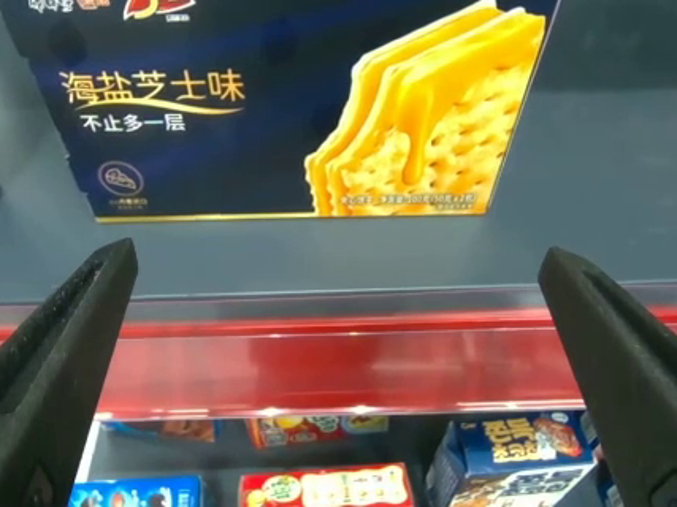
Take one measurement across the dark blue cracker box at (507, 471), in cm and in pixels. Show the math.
True size: about 13.9 cm
Edges: (426, 480), (593, 462)
Size in pixels = sqrt((593 - 426)^2 + (480 - 462)^2) = 168 px
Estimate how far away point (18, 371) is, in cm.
8.6
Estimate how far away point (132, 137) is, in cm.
17.7
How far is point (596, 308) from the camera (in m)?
0.099
